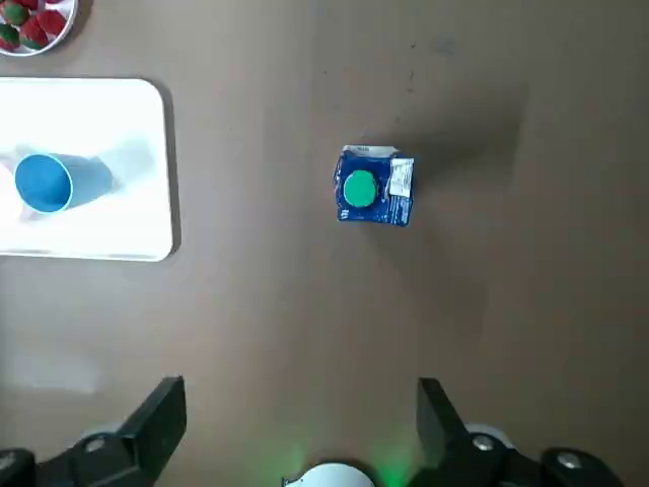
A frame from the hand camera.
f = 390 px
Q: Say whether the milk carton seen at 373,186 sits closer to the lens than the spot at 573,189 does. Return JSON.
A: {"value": true}
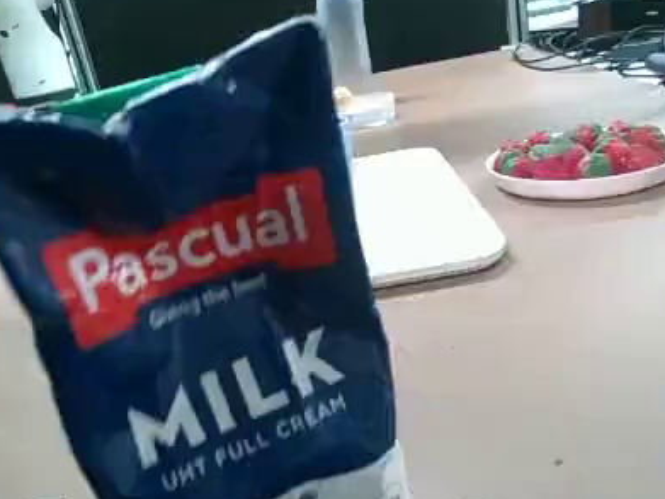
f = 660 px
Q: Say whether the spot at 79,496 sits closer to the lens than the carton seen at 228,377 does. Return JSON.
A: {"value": false}
